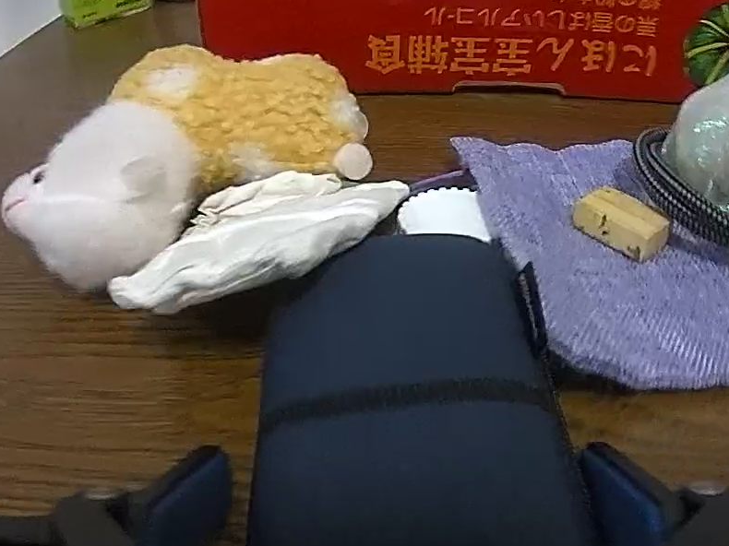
(1) Pushing the wooden block @ (619, 224) in a straight line until it touches the navy pouch: which way does the wooden block @ (619, 224) travel in the camera's view, right or left?
Solution: left
(2) To make the wooden block @ (619, 224) as far from the camera as the navy pouch, which way would the wooden block @ (619, 224) need to move, toward the camera or away from the camera?
Solution: toward the camera
(3) Is a leftward sweep from the image centre the one that risks meeting the open red cardboard box @ (491, 42)?
Solution: no
(4) To crop this photo so the navy pouch stays in but the wooden block @ (619, 224) is cut off, which side should I trim from, left or right?
Solution: right
(5) Which is nearer to bumping into the bottom border of the picture: the wooden block @ (619, 224) or the navy pouch?
Solution: the navy pouch
(6) At a constant speed, which of the wooden block @ (619, 224) or the navy pouch would the camera reach sooner if heading straight for it?
Solution: the navy pouch
